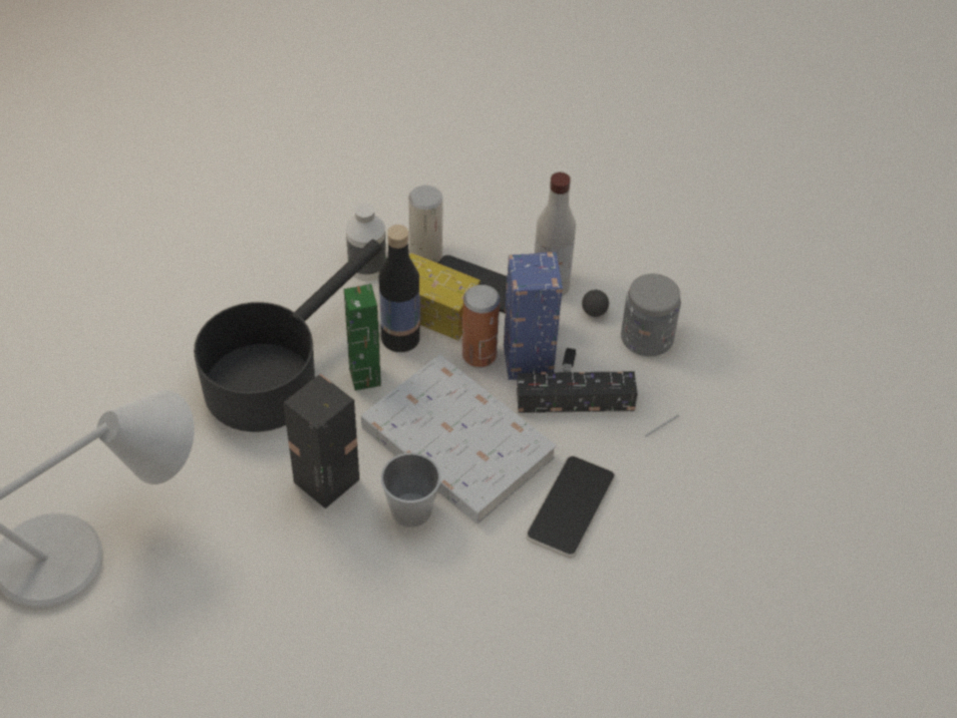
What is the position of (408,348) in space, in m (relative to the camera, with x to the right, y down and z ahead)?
(-0.106, -0.016, 2.229)

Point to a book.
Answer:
(460,437)

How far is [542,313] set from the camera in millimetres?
2092

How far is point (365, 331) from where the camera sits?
6.842ft

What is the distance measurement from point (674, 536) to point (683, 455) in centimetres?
13.9

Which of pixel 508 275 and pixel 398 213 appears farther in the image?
pixel 398 213

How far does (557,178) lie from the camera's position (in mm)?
2148

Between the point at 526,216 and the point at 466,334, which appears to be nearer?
the point at 466,334

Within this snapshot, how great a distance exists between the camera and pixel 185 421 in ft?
6.24

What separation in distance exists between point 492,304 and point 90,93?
3.031ft

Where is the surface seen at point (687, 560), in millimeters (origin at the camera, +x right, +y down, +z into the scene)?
(285, 275, 2015)

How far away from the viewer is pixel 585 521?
2.04m

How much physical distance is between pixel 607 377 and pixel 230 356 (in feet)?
1.85

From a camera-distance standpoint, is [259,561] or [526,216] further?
[526,216]

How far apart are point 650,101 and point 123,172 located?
917mm

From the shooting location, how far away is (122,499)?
2056 millimetres

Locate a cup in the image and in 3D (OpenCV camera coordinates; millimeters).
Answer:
(411,488), at (-94, 180, 2062)

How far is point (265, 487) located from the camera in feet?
6.80

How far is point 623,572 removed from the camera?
200.1 cm
